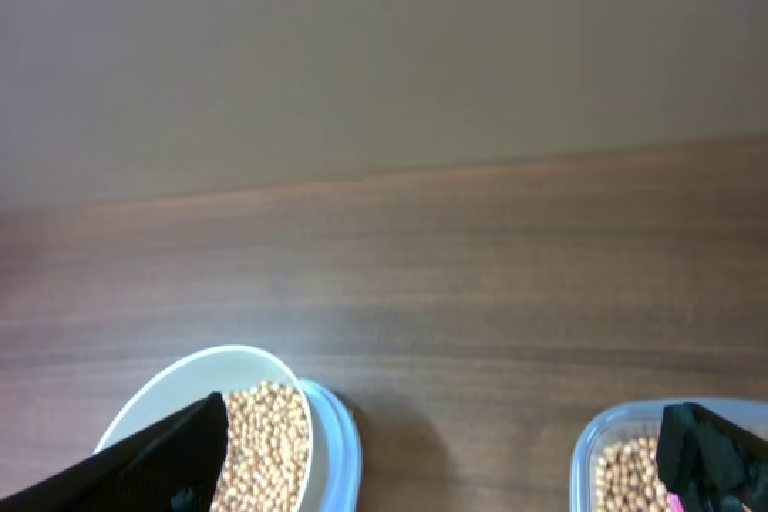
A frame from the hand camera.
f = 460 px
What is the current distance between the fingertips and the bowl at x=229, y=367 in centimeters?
31.2 centimeters from the fingertips.
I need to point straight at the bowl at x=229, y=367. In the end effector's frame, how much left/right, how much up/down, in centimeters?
It's 17.1 centimeters left and 15.3 centimeters down.
